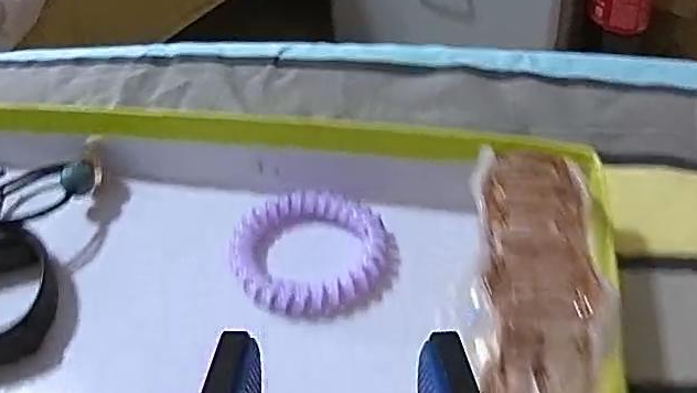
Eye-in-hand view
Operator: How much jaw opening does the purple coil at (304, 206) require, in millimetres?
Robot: 54mm.
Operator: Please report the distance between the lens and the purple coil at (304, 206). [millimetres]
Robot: 241mm.
